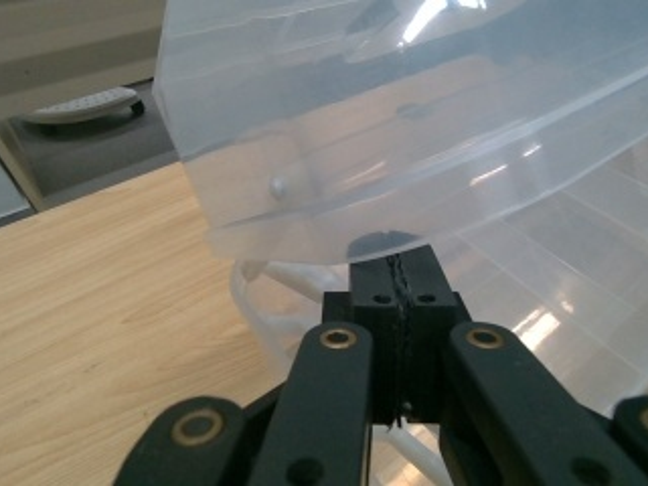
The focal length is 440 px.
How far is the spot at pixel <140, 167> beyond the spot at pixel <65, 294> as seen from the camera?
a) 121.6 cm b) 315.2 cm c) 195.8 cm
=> a)
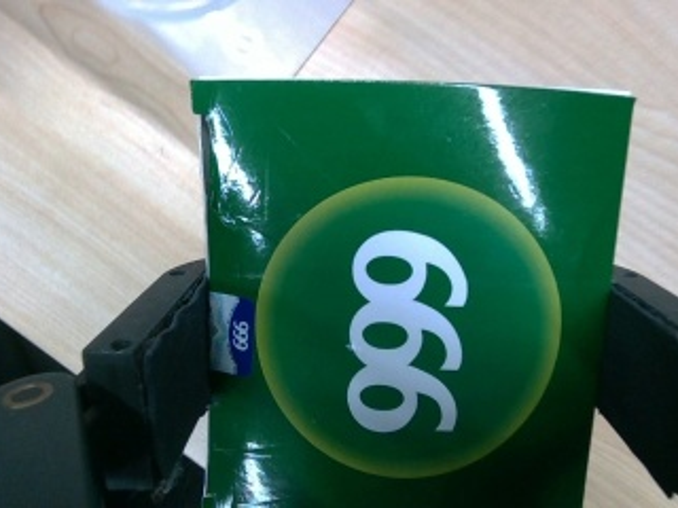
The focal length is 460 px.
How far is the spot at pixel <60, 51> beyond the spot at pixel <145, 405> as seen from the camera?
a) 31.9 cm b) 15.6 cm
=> b)
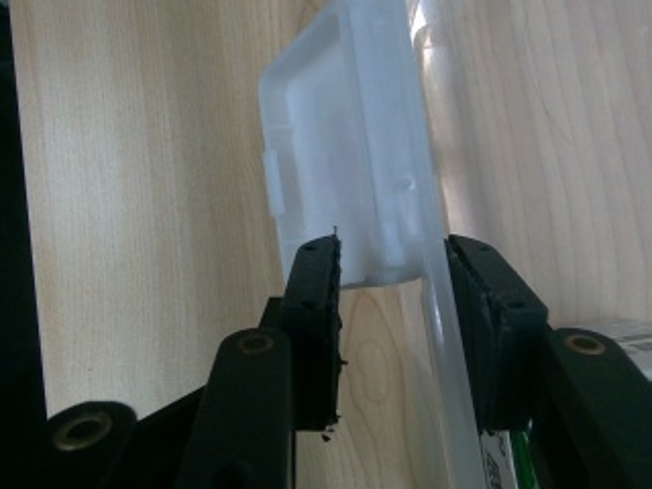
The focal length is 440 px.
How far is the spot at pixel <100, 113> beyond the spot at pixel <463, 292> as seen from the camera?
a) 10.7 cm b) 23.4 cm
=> a)
